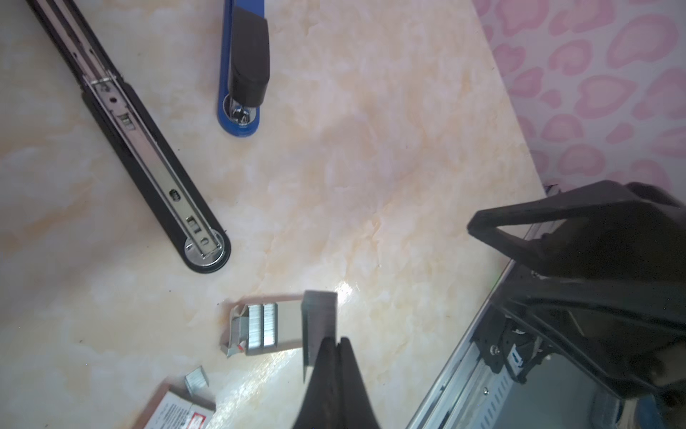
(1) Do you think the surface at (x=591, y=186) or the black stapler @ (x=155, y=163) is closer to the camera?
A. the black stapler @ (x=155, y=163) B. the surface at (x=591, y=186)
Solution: B
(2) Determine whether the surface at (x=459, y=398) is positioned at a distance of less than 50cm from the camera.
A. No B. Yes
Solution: B
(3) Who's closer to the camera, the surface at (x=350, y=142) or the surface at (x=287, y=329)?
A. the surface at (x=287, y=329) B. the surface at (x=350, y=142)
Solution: A
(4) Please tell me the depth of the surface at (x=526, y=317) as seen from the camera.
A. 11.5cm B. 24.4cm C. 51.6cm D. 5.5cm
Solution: A
